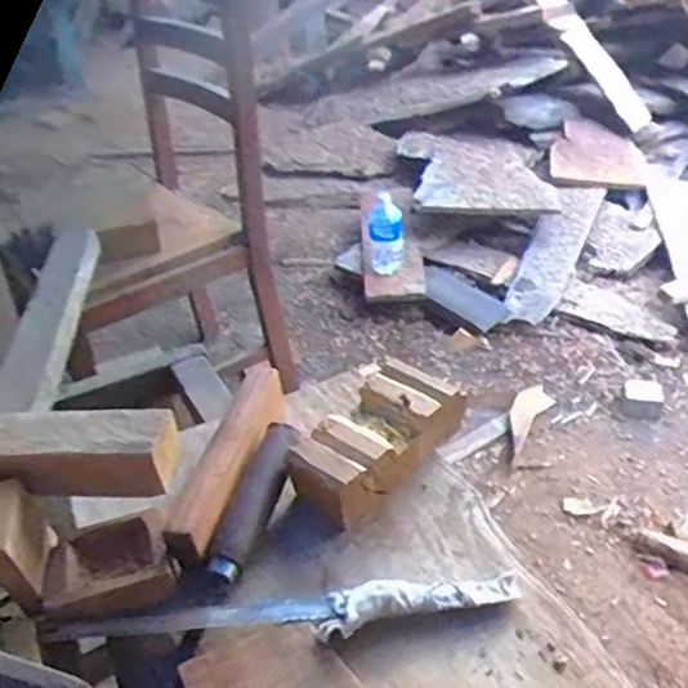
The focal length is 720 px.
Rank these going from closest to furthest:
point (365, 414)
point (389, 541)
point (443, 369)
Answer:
point (389, 541)
point (365, 414)
point (443, 369)

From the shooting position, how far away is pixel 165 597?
1.569ft

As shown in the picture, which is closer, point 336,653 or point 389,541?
point 336,653

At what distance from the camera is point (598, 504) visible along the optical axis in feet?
4.55

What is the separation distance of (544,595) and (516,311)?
4.960ft

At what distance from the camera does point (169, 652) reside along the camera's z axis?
0.45 metres

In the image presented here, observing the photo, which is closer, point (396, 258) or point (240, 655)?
point (240, 655)

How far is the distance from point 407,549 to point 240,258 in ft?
3.51

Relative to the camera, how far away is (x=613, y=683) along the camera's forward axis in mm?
426

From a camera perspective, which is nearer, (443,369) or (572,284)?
(443,369)

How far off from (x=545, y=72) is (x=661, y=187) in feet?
1.93

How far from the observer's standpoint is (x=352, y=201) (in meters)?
2.76

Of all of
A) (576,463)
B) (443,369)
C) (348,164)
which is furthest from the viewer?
(348,164)

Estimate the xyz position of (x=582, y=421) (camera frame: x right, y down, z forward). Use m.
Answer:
(0.532, 0.173, 1.597)

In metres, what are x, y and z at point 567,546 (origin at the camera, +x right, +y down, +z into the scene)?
(0.405, 0.368, 1.300)

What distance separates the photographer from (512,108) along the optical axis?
8.456 feet

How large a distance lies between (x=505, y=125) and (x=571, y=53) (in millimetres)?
376

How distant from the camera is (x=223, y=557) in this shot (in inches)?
19.57

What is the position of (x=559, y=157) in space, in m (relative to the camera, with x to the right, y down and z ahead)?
(0.721, -0.622, 2.400)

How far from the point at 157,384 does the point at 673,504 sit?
1.06 metres

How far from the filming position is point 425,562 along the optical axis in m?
0.50

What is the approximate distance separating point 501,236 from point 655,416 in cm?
86.3

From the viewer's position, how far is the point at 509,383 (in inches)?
67.11
